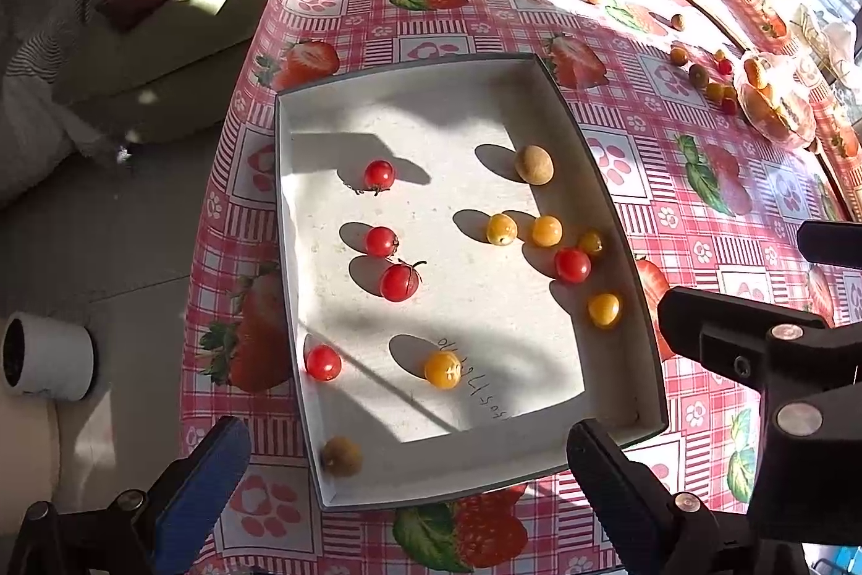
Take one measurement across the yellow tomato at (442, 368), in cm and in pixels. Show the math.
Physical size ≈ 2.2 cm
Edges: (442, 350), (442, 389)
Size in the image = 389 - 350 = 39 px
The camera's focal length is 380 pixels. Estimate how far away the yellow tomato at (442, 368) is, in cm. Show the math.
Depth = focal length * physical size / size in the image = 380 * 2.2 / 39 = 21.4 cm
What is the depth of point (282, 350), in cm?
24.3
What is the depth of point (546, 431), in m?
0.22
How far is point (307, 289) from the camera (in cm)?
24.9
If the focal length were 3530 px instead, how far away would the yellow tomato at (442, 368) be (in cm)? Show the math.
Depth = focal length * physical size / size in the image = 3530 * 2.2 / 39 = 199.1 cm
